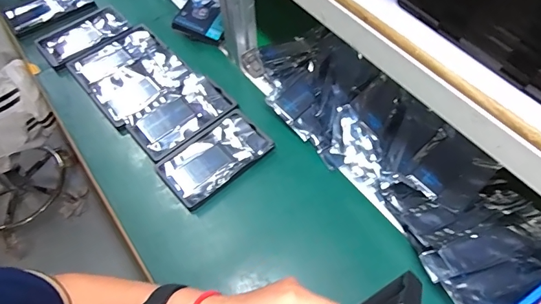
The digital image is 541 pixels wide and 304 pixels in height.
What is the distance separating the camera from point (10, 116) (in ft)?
2.998

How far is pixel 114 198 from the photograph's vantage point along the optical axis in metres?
0.558

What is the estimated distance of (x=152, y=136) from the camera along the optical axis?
607 millimetres

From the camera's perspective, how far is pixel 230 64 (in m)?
0.700

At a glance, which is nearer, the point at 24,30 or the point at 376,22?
the point at 376,22

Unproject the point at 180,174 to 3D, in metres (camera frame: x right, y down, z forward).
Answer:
(-0.133, 0.034, 0.572)

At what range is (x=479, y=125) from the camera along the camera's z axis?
1.379ft

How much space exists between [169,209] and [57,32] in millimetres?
439

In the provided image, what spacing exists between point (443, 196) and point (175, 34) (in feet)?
1.788

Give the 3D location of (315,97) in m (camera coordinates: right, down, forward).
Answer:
(0.070, -0.084, 0.606)

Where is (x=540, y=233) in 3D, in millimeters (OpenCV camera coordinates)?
(320, 97, 462)

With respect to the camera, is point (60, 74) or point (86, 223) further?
point (86, 223)

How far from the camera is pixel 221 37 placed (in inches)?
28.16

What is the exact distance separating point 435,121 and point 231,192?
1.024 ft

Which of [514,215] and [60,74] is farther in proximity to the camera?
[60,74]

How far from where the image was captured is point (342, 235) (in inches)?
20.72

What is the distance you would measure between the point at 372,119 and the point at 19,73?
83.3 cm

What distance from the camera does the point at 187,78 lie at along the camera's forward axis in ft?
2.134

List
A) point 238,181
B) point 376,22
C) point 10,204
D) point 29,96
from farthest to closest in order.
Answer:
point 10,204
point 29,96
point 238,181
point 376,22

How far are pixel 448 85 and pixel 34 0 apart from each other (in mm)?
800

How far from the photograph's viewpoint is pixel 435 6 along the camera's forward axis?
383 mm

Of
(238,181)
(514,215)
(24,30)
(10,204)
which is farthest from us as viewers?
(10,204)

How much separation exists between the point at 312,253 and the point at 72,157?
1159 millimetres
